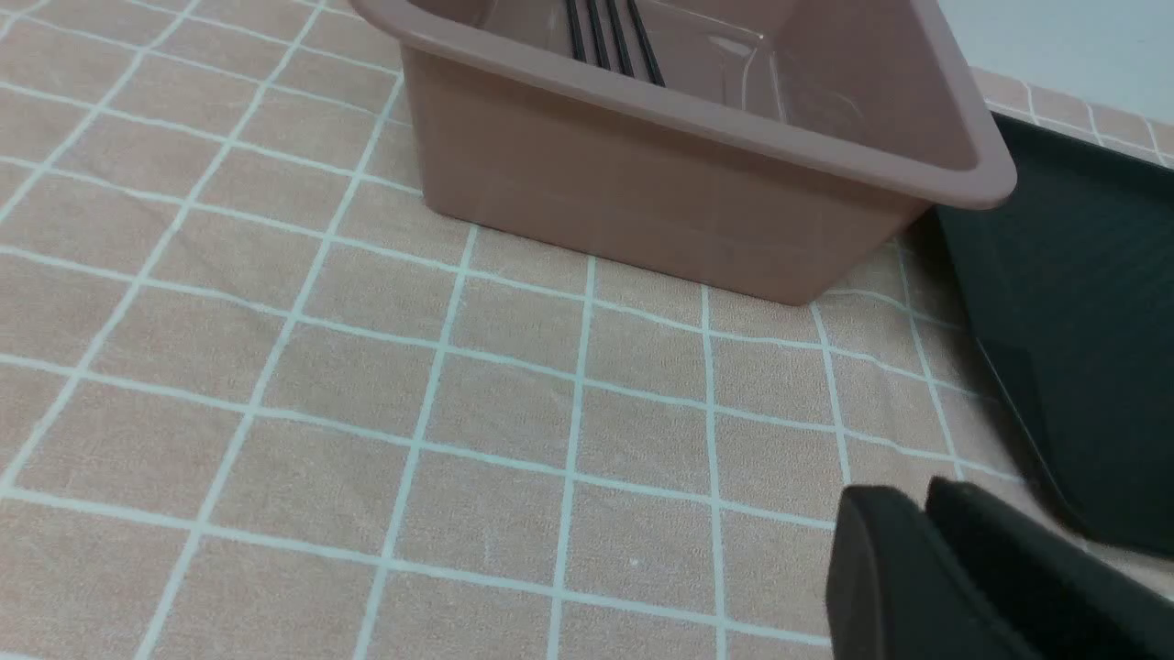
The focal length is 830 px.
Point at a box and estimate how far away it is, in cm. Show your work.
Location: (643, 193)
Endpoints: (419, 152), (1009, 152)
Span in the image = 1009 - 419 = 590 px
Actual span ≈ 21.3 cm
Depth = focal length × actual span / span in the image = 830 × 21.3 / 590 = 30.0 cm
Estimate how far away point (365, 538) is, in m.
0.23
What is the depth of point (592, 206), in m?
0.31
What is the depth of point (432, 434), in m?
0.26
